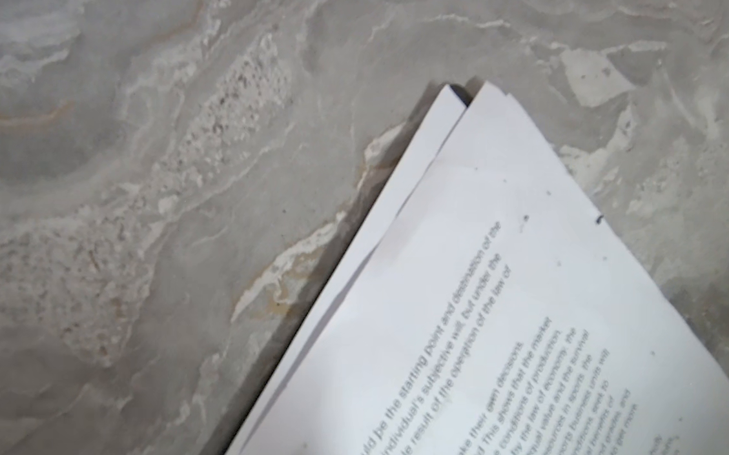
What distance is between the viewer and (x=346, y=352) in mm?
114

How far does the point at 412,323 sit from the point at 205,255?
0.061 m

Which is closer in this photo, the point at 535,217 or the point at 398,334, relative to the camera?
the point at 398,334

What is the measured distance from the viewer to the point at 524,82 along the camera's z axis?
168mm

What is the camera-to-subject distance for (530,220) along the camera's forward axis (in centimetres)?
15.8

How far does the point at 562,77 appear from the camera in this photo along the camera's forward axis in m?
0.178

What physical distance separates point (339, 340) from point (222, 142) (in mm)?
57

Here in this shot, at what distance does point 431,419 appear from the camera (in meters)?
0.124

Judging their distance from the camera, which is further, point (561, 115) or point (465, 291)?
point (561, 115)

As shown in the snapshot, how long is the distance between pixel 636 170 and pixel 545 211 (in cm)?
5.3

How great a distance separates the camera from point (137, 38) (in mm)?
100

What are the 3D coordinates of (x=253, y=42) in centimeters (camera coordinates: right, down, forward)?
(-3.0, -4.4, 11.6)

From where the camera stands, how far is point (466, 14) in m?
0.158

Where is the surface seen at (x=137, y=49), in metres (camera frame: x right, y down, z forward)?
(-0.054, -0.039, 0.099)

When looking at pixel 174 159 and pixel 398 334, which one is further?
pixel 398 334

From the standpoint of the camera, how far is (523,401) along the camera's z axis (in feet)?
0.474

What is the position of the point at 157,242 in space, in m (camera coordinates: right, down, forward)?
(-0.049, 0.003, 0.095)

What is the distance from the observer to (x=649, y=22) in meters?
0.209

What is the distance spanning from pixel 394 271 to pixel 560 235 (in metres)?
0.069

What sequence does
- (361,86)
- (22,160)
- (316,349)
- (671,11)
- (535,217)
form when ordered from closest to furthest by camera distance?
1. (22,160)
2. (316,349)
3. (361,86)
4. (535,217)
5. (671,11)

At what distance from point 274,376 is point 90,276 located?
50mm

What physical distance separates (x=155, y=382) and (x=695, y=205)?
0.715 feet

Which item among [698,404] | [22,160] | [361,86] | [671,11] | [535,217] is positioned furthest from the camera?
[671,11]
